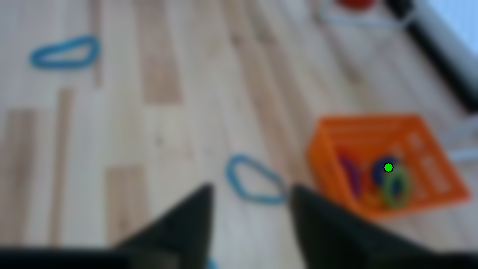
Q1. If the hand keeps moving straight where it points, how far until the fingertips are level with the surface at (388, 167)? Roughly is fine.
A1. 206 mm along the approach axis.

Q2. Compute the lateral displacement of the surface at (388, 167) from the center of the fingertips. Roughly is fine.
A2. Should be 188 mm right.

